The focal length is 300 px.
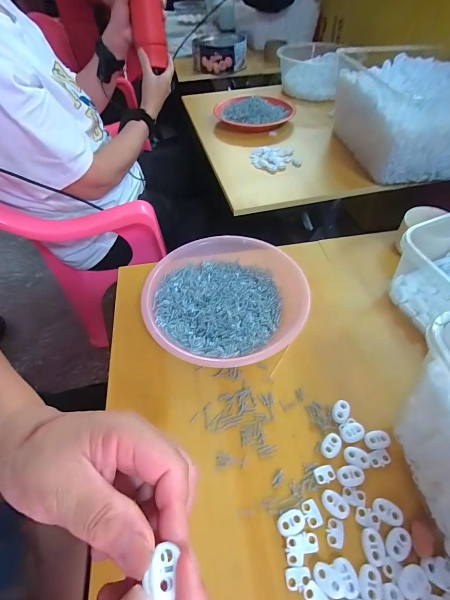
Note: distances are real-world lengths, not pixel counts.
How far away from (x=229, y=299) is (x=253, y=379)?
99mm

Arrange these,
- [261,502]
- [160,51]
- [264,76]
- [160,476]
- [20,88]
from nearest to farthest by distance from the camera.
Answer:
[160,476] < [261,502] < [20,88] < [160,51] < [264,76]

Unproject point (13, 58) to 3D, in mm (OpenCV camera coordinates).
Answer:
(-349, -397, 500)

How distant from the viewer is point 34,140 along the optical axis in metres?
0.529

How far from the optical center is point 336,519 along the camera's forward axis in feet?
0.796

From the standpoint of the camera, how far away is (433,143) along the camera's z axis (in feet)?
1.631

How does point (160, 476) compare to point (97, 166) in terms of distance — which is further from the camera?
point (97, 166)

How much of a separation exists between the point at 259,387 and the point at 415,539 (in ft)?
0.541

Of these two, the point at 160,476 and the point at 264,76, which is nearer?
the point at 160,476

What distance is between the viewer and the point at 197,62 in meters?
1.093

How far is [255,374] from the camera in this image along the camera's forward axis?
0.323m

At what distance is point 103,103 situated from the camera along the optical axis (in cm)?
81.9

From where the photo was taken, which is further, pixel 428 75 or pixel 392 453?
pixel 428 75

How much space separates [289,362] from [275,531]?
5.91 inches

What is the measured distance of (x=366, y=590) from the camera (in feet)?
0.702

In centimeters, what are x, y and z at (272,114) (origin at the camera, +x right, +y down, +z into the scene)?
(11.3, -44.2, 72.3)

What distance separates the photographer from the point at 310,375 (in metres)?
0.321

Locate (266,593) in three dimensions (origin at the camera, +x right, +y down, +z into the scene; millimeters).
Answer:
(30, 213, 220)

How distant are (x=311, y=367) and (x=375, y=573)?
16.5 centimetres

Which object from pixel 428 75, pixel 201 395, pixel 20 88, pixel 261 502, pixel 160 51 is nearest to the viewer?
pixel 261 502

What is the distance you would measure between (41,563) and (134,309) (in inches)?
12.26

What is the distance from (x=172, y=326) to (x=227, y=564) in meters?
0.211

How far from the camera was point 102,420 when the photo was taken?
0.569 feet
